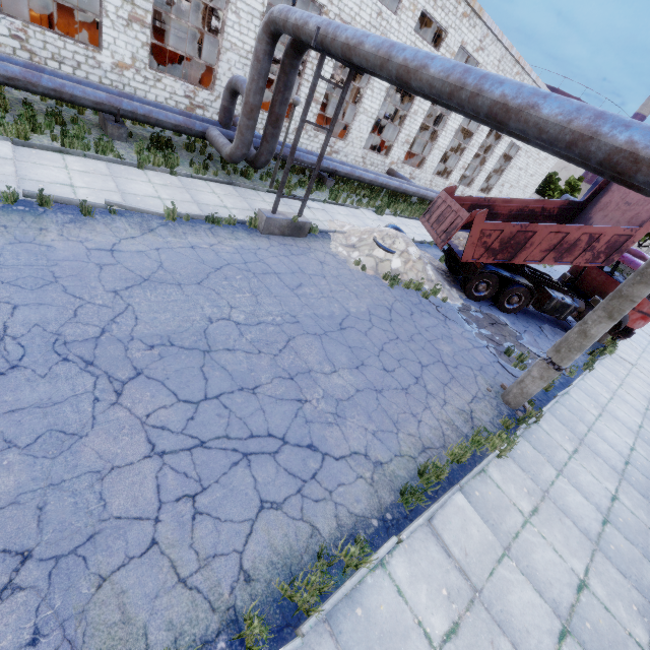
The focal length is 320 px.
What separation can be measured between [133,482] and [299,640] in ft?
7.86

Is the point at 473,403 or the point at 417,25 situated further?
the point at 417,25

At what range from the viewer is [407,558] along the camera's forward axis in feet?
14.2

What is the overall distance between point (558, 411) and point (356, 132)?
66.0 ft

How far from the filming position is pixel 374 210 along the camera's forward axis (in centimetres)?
1766

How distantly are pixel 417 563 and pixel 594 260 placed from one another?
41.3ft

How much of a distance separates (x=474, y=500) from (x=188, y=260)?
7.50 metres

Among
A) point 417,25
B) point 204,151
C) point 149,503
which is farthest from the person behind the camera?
point 417,25

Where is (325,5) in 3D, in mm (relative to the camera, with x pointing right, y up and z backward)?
(25, 15479, -15750)

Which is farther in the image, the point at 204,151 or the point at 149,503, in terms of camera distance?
the point at 204,151

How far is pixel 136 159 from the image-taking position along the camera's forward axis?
1068cm

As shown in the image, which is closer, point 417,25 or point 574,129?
point 574,129

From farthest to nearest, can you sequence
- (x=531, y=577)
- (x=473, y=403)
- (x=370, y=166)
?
1. (x=370, y=166)
2. (x=473, y=403)
3. (x=531, y=577)

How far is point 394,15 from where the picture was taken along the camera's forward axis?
1783 cm

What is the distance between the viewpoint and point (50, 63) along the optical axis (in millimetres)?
12188

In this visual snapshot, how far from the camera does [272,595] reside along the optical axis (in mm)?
3467

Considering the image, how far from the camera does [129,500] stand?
11.8 ft

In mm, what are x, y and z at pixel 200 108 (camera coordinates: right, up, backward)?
(-6035, 10519, -15766)

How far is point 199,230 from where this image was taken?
880 cm

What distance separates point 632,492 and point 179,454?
9.71 m

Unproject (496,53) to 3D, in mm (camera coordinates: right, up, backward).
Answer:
(12333, 19579, -23422)

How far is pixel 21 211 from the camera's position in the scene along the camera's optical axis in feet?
21.5

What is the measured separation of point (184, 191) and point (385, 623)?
11.3 metres
